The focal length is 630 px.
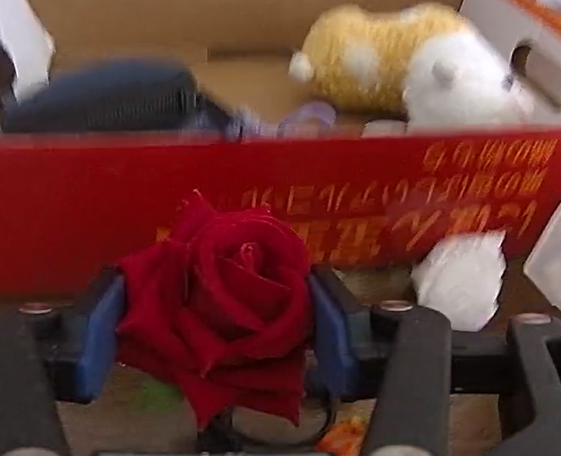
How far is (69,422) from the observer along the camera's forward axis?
0.190m

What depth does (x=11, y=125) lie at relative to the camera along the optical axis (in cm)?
19.0

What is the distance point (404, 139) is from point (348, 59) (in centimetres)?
14.3

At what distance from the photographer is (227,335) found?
135 millimetres

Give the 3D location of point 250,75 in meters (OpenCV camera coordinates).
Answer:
(-0.019, -0.097, 0.399)

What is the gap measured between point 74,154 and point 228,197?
5.3 centimetres

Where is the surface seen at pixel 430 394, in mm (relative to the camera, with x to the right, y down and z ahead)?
(20, 22, 80)

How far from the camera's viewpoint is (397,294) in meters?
0.250

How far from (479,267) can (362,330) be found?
134 mm

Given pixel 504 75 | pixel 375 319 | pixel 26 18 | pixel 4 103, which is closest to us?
pixel 375 319

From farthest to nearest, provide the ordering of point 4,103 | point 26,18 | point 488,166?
point 26,18, point 4,103, point 488,166

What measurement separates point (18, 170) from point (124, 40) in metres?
0.239

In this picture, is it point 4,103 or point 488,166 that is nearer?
point 488,166

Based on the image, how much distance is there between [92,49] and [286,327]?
0.323 m

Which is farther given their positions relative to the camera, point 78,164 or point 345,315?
point 78,164

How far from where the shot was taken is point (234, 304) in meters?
0.133

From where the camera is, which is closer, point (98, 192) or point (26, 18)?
point (98, 192)

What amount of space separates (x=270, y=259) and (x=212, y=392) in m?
0.033

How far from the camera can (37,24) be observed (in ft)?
1.220

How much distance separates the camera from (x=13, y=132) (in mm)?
190

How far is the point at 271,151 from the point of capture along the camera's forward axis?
20.1cm

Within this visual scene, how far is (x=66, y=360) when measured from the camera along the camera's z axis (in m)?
0.099

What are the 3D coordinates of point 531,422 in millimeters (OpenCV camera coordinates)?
(32, 25, 73)
